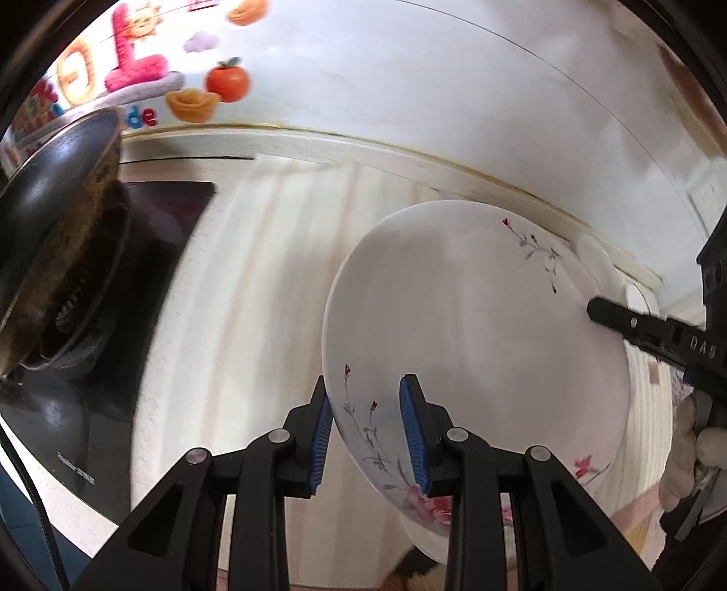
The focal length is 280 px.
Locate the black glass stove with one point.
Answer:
[150, 255]

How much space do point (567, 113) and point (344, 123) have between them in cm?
28.2

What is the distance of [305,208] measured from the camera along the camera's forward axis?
0.977 feet

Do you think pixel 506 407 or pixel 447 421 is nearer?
pixel 447 421

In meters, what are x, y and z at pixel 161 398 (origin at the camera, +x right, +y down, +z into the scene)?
(-0.185, 0.080, 0.193)

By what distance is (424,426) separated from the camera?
3.13 inches

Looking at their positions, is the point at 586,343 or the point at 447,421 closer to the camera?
the point at 447,421

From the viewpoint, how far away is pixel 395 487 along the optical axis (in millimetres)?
100

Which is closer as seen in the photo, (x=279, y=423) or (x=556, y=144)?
(x=279, y=423)

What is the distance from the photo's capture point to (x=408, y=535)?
183mm

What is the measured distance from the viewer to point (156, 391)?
194 mm

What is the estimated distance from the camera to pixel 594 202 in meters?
0.318

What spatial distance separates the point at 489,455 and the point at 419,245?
0.124 meters

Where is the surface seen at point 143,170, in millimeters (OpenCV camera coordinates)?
(-333, -209, 280)

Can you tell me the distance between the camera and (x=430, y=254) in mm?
163

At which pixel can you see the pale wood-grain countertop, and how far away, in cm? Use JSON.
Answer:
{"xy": [255, 291], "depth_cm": 25.1}

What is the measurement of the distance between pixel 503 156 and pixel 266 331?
1.169 ft

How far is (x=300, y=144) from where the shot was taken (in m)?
0.304

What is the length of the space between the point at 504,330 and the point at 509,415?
5.3cm
